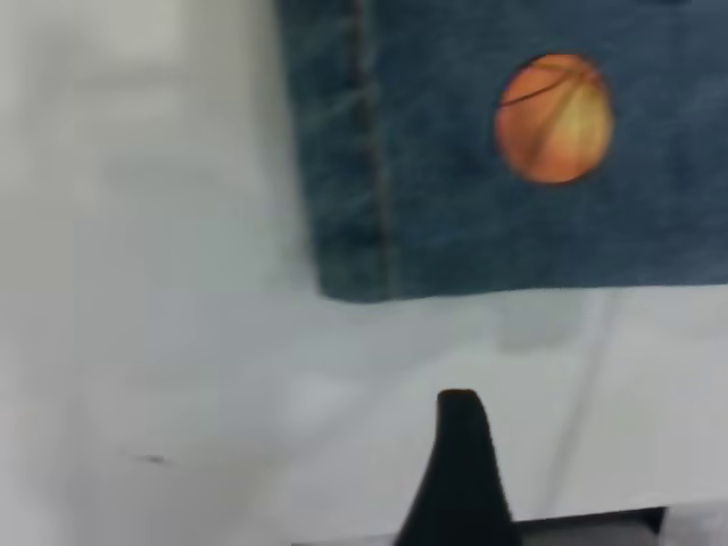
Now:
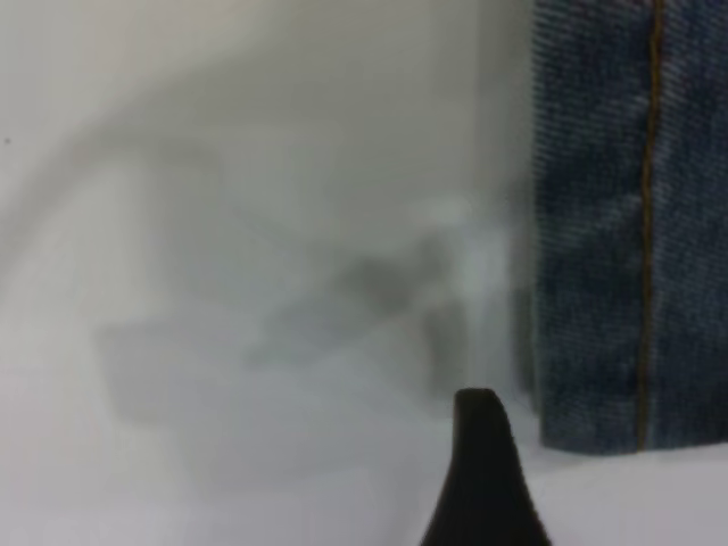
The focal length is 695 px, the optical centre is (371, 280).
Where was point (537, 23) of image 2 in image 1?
out of view
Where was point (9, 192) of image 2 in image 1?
out of view
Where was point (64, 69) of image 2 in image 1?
out of view
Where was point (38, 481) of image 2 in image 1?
out of view
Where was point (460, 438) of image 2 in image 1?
on the gripper
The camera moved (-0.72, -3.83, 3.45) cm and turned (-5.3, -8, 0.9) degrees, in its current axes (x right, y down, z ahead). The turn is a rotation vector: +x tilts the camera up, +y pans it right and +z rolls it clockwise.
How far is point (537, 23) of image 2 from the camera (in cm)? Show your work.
In image 1: out of view, so can't triangulate
Depth by eye ~ 12.7 cm
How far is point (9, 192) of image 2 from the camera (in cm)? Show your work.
In image 1: out of view, so can't triangulate
Depth by eye ~ 14.9 cm
